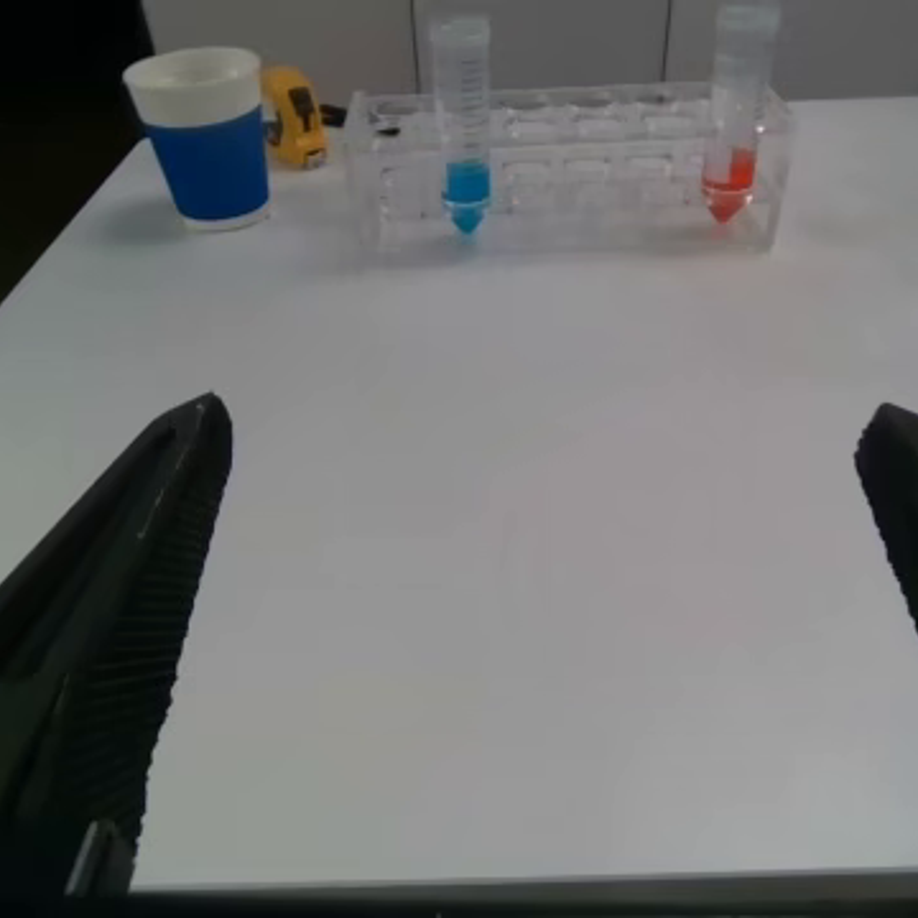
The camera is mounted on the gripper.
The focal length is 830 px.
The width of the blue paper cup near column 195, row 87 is six centimetres.
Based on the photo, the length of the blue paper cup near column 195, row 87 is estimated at eleven centimetres.
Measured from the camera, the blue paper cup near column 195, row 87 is forty-five centimetres away.
